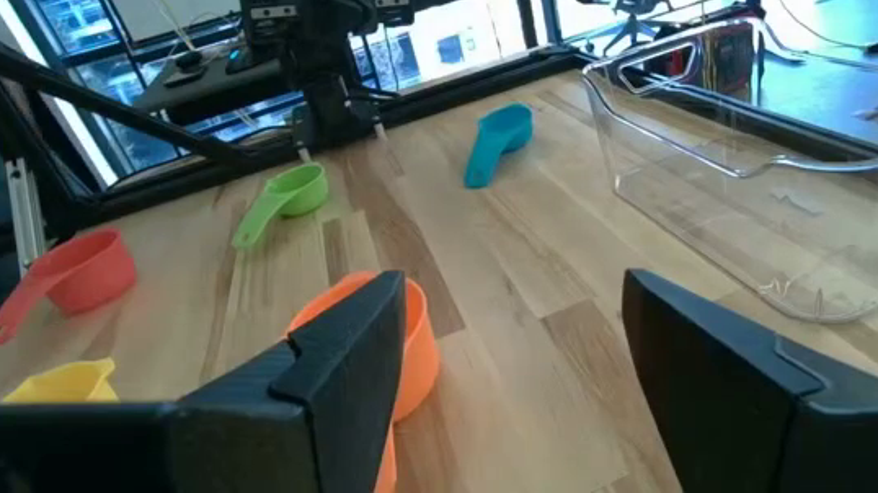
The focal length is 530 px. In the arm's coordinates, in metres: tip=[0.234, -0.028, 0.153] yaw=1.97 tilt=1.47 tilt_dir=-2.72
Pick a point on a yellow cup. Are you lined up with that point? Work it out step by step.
Yellow cup: pixel (74, 384)
Spot straight below the gripper: below the image
Gap right in the image ~ -0.309 m
Gap up in the image ~ 0.164 m
Image right, in the arm's axes = (cos(yaw), sin(yaw)) = (cos(1.97), sin(1.97)) = (-0.389, 0.921)
Image up, in the arm's axes = (-sin(yaw), cos(yaw)) = (-0.921, -0.389)
Move = gap right * image right + gap up * image up = -0.309 * (-0.389, 0.921) + 0.164 * (-0.921, -0.389) = (-0.031, -0.348) m
Target = tip + move = (0.234, -0.028) + (-0.031, -0.348) = (0.203, -0.376) m
Distance to move = sqrt((-0.031)**2 + (-0.348)**2) = 0.349 m
Lined up (within 0.02 m)? 0.349 >= 0.02, so no
